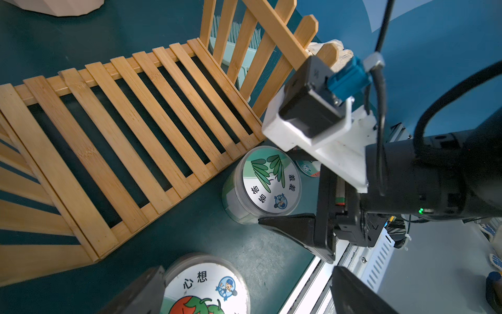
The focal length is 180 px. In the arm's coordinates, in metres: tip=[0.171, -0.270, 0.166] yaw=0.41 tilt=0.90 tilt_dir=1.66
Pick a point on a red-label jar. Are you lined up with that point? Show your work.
Red-label jar: pixel (207, 288)
Spot straight below the gripper: (217, 260)
Gap right in the picture ≈ -0.008 m
Gap up in the picture ≈ -0.019 m
Picture right, in the arm's axes = (cos(yaw), sin(yaw)) = (cos(0.41), sin(0.41)) = (0.917, 0.399)
Picture up, in the arm's axes = (-sin(yaw), cos(yaw)) = (-0.399, 0.917)
Move = gap right × picture right + gap up × picture up = -0.008 × (0.917, 0.399) + (-0.019) × (-0.399, 0.917) = (0.000, -0.021) m
New position = tip + move = (0.171, -0.270) + (0.000, -0.021) = (0.171, -0.291) m
Distance to move = √(0.000² + (-0.021)²) = 0.021 m
Lined up (within 0.02 m)? 0.021 ≥ 0.02, so no
